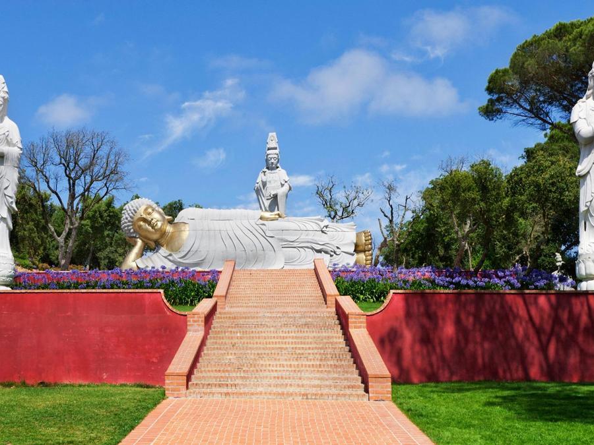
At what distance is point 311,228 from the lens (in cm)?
1721

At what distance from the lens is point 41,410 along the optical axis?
7.51m

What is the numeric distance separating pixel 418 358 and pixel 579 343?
2556mm

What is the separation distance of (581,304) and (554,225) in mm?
18430

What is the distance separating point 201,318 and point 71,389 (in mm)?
2168

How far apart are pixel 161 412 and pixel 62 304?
3.78 meters

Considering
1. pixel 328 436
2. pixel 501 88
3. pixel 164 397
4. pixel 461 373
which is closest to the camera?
pixel 328 436

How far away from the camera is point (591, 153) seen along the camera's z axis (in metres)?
11.1

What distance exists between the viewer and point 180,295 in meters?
13.4

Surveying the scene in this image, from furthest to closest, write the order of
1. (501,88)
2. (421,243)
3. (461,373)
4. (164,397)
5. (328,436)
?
(421,243) > (501,88) > (461,373) > (164,397) > (328,436)

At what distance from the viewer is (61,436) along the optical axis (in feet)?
20.3

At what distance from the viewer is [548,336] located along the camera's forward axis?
10.3 metres

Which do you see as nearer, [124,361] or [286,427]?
[286,427]

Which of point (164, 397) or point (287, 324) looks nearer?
point (164, 397)

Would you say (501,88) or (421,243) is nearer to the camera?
(501,88)

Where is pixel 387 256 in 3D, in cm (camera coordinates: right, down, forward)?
(527, 196, 3757)

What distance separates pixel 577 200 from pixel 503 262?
1018cm

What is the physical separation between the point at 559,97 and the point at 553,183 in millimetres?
3084

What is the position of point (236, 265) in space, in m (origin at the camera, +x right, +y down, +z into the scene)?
(-1.58, 1.12, 16.73)

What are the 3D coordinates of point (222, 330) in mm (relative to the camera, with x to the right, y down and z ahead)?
(-1229, 1773, 10493)

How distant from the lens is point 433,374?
33.6 feet

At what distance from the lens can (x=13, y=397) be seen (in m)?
8.55

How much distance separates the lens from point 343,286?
1382cm
